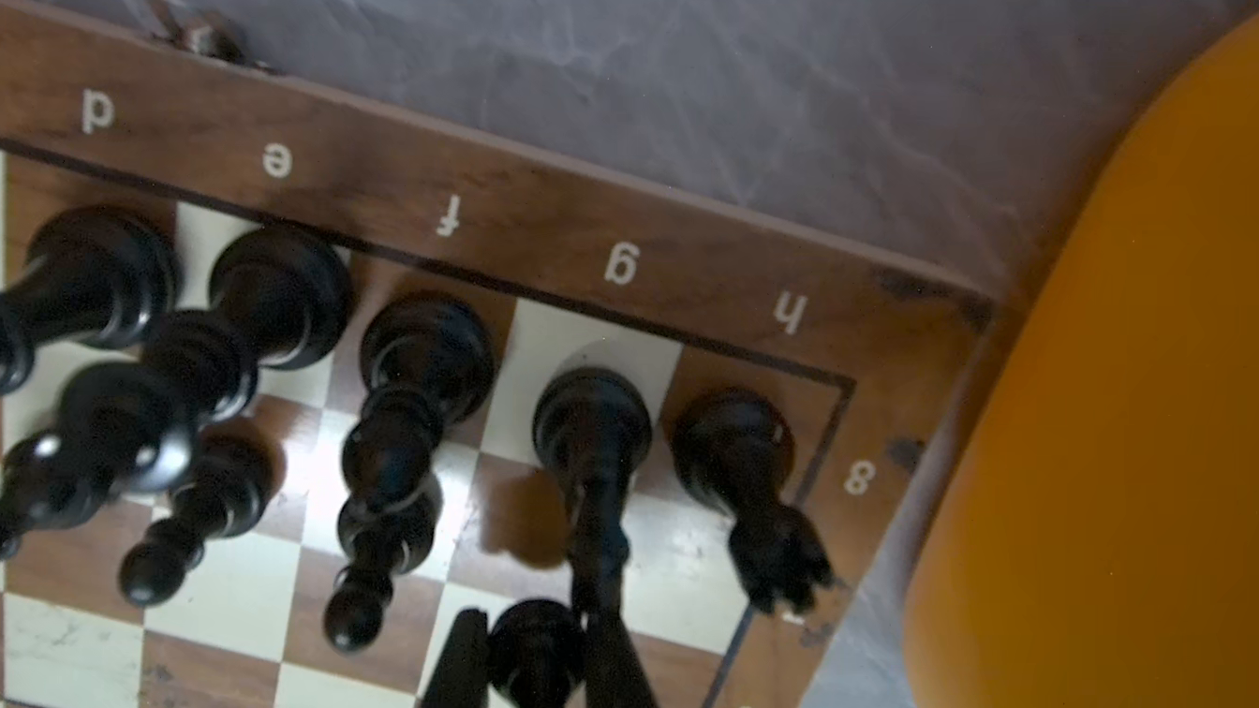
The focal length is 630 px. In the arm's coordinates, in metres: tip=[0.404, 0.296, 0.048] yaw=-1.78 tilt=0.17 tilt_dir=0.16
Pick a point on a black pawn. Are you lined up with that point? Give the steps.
Black pawn: at (540, 693)
Where the gripper would land: (528, 640)
Offset right in the image ≈ 0.002 m
Offset up in the image ≈ 0.004 m
Image right, in the arm's axes = (cos(yaw), sin(yaw)) = (cos(-1.78), sin(-1.78)) = (-0.208, -0.978)
Image up, in the arm's axes = (-sin(yaw), cos(yaw)) = (0.978, -0.208)
Move = offset right × image right + offset up × image up = 0.002 × (-0.208, -0.978) + 0.004 × (0.978, -0.208) = (0.003, -0.003) m
Goal = tip + move = (0.404, 0.296) + (0.003, -0.003) = (0.407, 0.293) m
Distance to move = √(0.003² + (-0.003)²) = 0.004 m
Lined up (within 0.02 m)? 0.004 < 0.02, so yes
